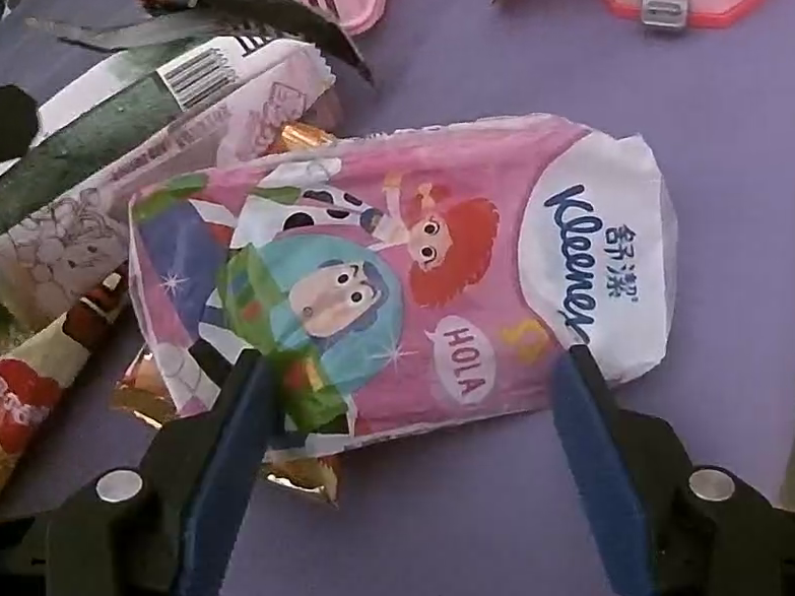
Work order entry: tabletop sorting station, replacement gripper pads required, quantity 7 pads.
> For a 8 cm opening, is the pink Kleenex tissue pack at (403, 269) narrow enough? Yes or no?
Yes.
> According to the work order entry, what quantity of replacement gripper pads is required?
7 pads
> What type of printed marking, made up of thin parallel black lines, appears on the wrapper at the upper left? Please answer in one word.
Barcode
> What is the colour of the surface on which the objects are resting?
Muted purple
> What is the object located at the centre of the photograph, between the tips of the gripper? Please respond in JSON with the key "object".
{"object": "pack of tissues"}
